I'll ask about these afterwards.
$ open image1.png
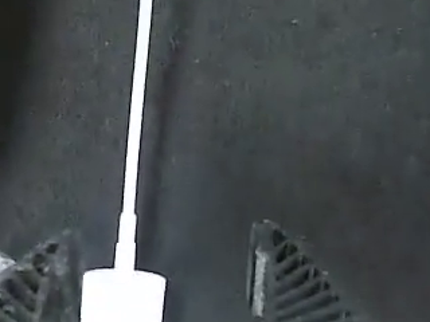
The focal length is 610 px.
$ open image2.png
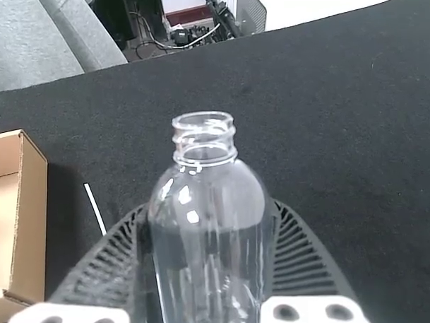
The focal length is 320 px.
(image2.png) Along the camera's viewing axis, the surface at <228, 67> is 37.4 centimetres out.
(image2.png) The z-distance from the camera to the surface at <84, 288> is 8.7 centimetres.
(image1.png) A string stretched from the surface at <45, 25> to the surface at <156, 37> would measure 3.3 centimetres.
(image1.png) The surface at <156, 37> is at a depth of 18.1 centimetres.
